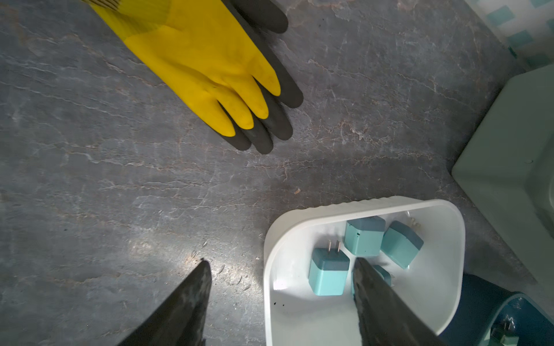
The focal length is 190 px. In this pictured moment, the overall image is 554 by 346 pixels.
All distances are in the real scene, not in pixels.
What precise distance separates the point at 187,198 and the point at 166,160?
0.042m

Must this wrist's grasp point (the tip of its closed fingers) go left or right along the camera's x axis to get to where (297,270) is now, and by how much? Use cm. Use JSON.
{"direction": "right", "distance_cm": 2.3}

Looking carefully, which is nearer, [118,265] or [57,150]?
[57,150]

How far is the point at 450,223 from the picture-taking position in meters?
0.233

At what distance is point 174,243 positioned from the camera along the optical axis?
0.207 metres

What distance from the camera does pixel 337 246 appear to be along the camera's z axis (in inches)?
9.95

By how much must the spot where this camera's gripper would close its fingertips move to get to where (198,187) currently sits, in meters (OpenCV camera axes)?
(-0.086, -0.032, 0.113)

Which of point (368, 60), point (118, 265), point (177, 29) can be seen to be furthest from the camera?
point (368, 60)

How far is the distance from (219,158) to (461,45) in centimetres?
37.3

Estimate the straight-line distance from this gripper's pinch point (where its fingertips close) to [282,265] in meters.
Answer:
0.160

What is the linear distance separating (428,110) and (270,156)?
0.239 m

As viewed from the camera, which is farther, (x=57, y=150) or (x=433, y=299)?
(x=433, y=299)

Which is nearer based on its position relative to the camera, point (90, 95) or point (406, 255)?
point (90, 95)

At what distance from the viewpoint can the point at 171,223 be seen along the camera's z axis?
8.06 inches

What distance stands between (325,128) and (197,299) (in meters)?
0.206

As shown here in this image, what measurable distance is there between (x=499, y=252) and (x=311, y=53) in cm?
46.7

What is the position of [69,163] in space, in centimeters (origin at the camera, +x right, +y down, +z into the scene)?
(-19.2, -0.4, 17.7)

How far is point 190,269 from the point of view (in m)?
0.214

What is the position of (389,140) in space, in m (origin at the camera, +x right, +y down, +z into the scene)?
(0.151, -0.037, 0.265)

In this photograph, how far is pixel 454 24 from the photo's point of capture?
0.274 metres

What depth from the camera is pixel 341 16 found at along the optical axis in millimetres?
230

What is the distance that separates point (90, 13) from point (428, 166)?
0.425m

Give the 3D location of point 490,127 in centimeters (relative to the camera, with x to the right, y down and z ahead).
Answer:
(30.2, -5.5, 27.7)

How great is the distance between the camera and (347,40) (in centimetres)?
23.5

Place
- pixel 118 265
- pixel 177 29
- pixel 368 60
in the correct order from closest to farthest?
pixel 177 29, pixel 118 265, pixel 368 60

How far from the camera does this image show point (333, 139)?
0.799 feet

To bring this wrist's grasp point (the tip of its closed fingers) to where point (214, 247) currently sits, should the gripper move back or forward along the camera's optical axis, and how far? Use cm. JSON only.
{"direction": "forward", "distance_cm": 12.3}
